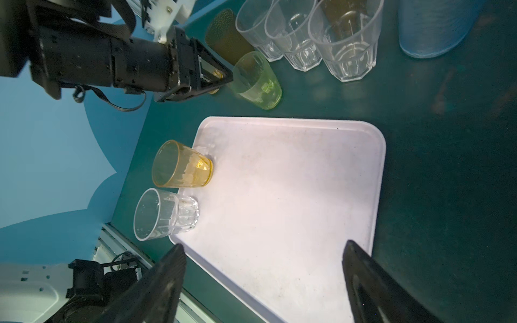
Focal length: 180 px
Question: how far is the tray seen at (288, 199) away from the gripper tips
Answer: Approx. 19.3 centimetres

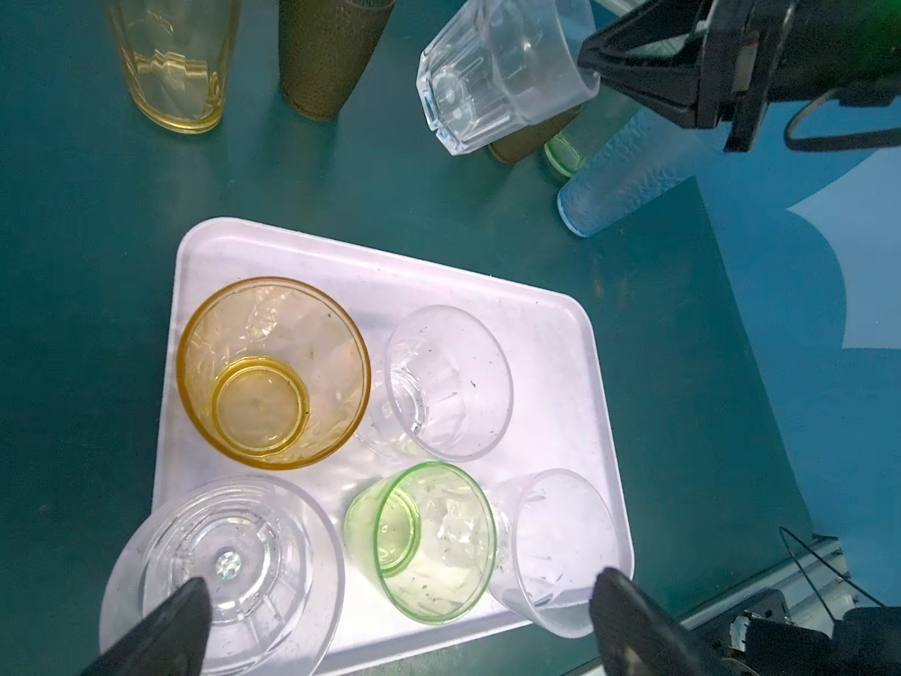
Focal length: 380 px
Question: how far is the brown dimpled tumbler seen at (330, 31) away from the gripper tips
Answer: Approx. 30.9 centimetres

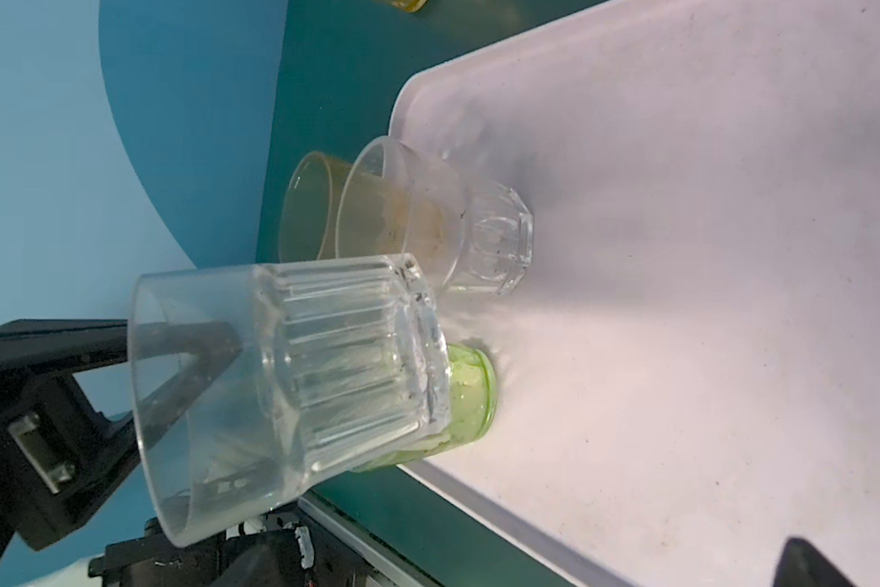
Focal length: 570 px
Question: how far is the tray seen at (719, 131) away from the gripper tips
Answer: Approx. 21.1 centimetres

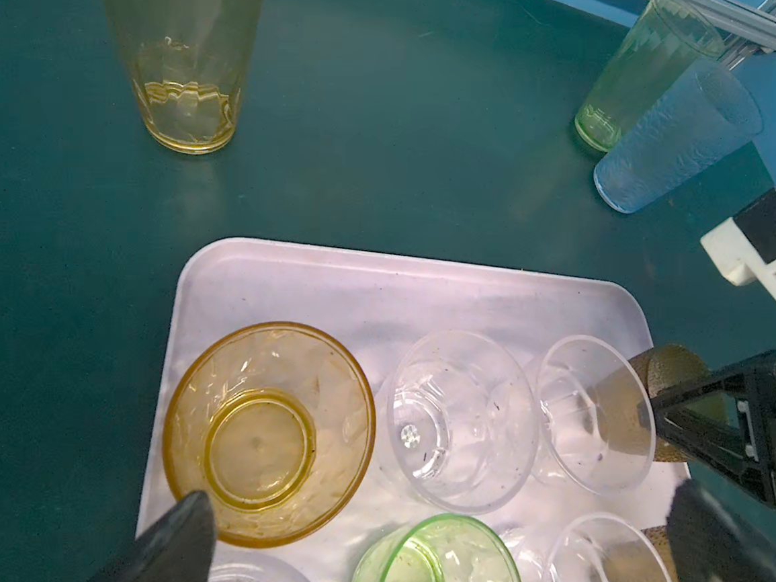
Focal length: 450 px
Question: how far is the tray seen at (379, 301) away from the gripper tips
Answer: Approx. 22.9 centimetres

